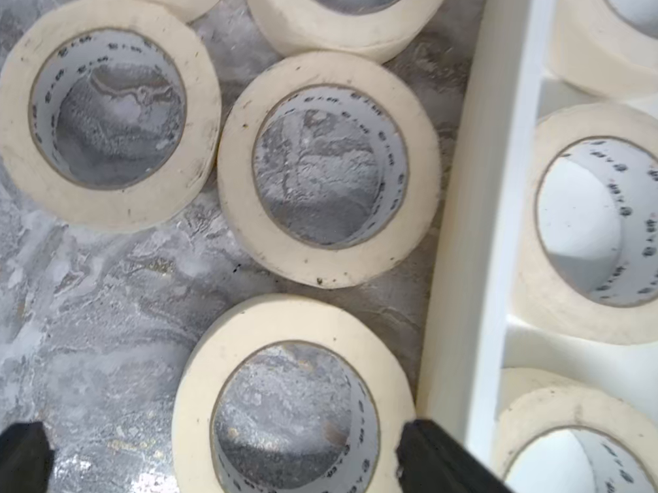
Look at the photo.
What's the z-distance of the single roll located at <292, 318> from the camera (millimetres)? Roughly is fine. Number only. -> 218
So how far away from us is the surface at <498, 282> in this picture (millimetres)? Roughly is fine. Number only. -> 180
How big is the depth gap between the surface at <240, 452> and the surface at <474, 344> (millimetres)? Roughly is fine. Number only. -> 61
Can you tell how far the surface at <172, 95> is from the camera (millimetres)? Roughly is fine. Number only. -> 239
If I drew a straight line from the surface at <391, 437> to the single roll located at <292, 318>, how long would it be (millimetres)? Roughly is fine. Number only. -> 69
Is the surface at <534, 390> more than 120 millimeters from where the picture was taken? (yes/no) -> yes
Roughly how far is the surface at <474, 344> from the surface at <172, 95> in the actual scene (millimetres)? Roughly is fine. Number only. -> 191
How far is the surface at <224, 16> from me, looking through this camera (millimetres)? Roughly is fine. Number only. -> 249
